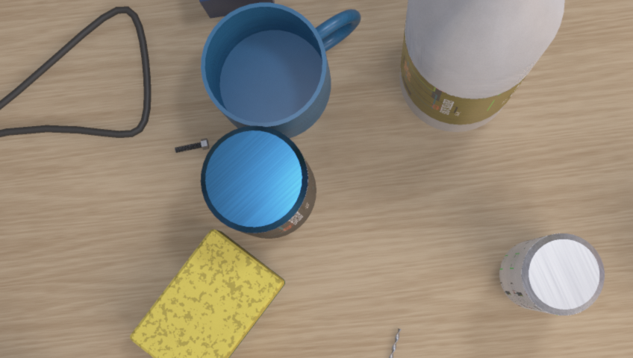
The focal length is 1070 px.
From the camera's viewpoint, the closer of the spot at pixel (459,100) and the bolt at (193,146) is the spot at pixel (459,100).
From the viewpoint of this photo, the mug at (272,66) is 84.1 cm away.
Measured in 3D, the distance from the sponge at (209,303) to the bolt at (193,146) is 12.6 cm.
